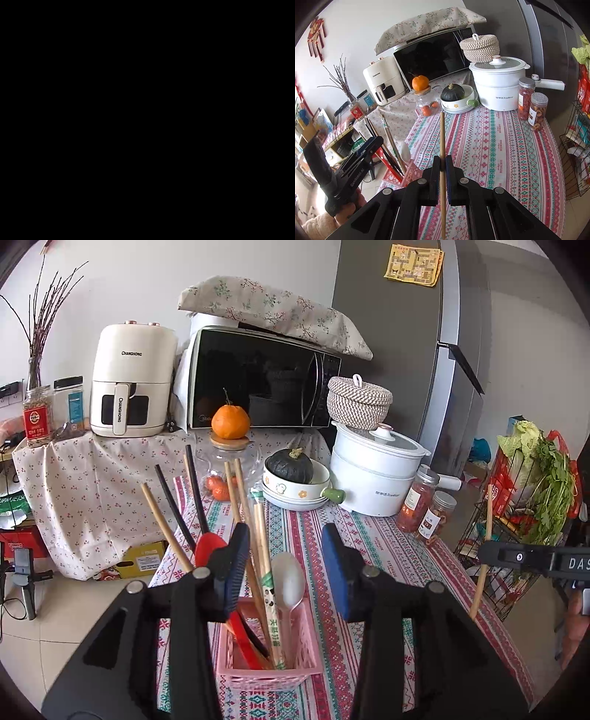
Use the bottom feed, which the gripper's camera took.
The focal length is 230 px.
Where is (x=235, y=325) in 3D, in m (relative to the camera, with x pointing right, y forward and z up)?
(-0.116, 0.437, 0.339)

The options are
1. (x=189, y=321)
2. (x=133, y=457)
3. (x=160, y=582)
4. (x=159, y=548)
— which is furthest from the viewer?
(x=189, y=321)

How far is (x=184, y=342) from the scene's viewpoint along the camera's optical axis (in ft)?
1.84

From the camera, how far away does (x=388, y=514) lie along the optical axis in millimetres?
489

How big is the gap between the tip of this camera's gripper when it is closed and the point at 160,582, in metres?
0.24

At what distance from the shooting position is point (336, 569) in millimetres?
86

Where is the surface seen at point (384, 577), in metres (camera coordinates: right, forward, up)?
(0.038, 0.075, -0.041)

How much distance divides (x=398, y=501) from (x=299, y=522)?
0.777 feet

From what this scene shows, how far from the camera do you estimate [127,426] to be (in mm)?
449

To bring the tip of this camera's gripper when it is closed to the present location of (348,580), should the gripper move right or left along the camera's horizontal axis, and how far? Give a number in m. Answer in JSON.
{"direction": "right", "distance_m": 0.024}

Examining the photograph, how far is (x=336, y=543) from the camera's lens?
0.10 m

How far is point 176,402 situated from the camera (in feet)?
1.77

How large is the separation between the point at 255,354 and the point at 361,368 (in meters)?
0.48

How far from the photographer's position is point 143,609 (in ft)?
0.18

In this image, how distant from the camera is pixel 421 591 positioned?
0.220 feet

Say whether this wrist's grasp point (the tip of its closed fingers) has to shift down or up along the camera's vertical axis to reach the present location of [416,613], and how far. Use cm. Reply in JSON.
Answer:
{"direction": "down", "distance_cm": 1.7}

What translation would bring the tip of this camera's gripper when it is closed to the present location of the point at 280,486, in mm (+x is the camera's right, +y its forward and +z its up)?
(-8, 320, 7)

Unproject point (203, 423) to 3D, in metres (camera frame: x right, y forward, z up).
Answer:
(-0.194, 0.514, 0.116)

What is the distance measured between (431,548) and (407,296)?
2.674 ft

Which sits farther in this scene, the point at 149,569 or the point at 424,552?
the point at 149,569

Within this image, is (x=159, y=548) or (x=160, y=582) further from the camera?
(x=159, y=548)

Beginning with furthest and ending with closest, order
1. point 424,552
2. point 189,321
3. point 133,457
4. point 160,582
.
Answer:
1. point 189,321
2. point 133,457
3. point 424,552
4. point 160,582

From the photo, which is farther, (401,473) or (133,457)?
(133,457)

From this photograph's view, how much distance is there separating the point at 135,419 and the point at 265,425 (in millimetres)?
351

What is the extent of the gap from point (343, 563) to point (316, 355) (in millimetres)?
638

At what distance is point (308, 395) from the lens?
0.66 meters

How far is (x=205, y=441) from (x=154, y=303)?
1.772 ft
